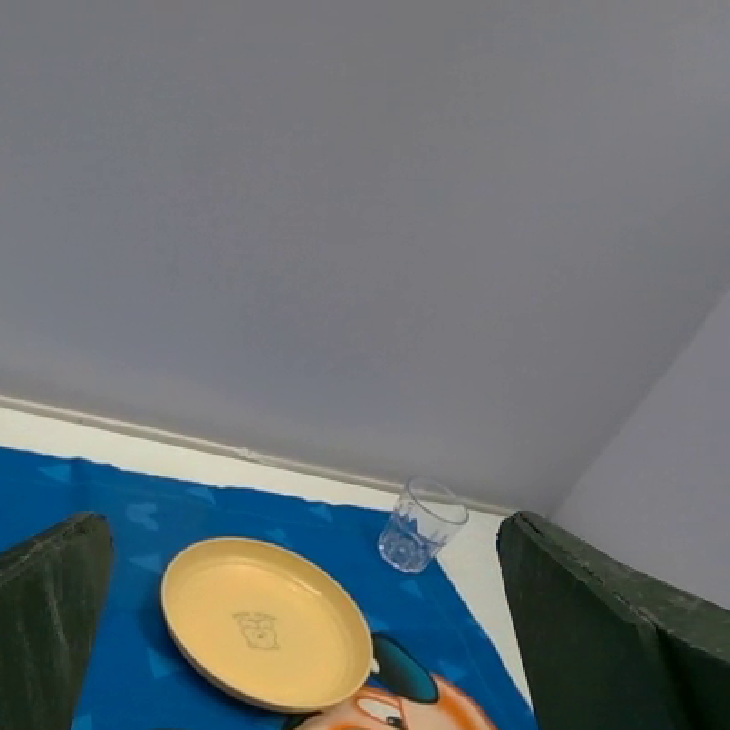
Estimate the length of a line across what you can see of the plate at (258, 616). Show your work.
Real size ≈ 19.7 cm
Opposite edges: (165, 574), (367, 676)
Size in pixels = √((367 - 165)² + (676 - 574)²) = 226 px
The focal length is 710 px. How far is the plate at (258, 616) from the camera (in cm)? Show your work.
Distance from the camera = focal length · real size / size in pixels = 710 · 19.7 / 226 = 61.9 cm
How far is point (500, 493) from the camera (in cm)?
111.3
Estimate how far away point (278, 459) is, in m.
0.917
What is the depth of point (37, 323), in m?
0.731
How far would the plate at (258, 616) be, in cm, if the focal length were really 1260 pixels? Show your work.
Distance from the camera = focal length · real size / size in pixels = 1260 · 19.7 / 226 = 109.8 cm
